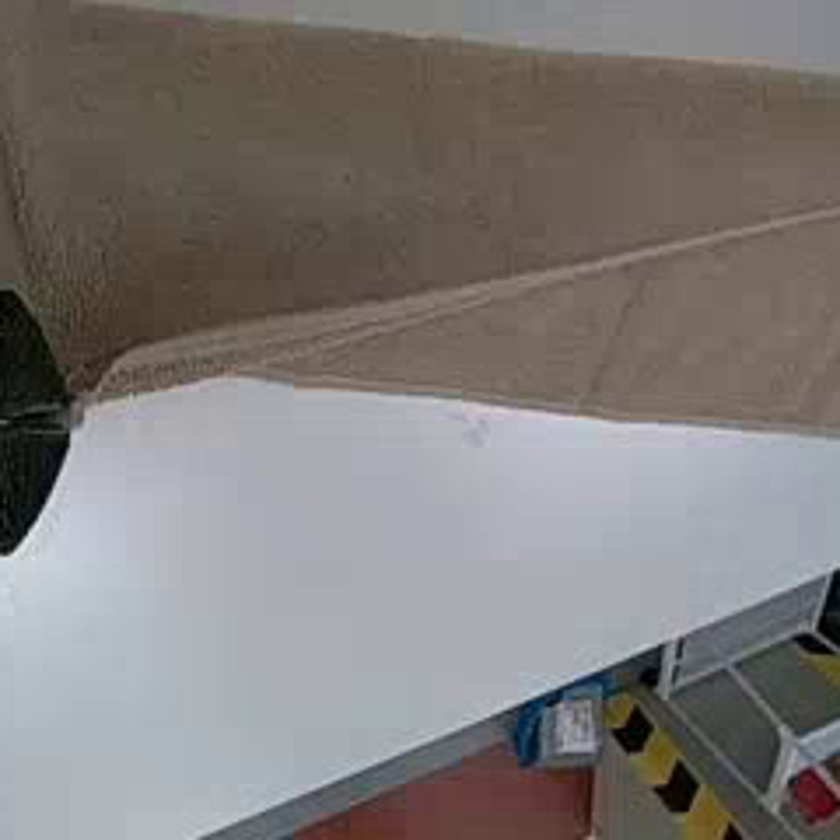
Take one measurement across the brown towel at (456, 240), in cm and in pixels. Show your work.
Physical span ≈ 17.6 cm
Endpoints: (443, 392), (473, 46)
Span in pixels = sqrt((473 - 443)^2 + (392 - 46)^2) = 347 px
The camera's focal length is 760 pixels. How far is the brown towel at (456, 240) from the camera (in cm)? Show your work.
Distance from the camera = focal length * physical span / span in pixels = 760 * 17.6 / 347 = 38.5 cm
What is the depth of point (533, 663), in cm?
60.3
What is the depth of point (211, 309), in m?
0.339
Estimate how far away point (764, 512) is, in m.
0.603
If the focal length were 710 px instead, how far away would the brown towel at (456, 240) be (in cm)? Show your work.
Distance from the camera = focal length * physical span / span in pixels = 710 * 17.6 / 347 = 36.0 cm
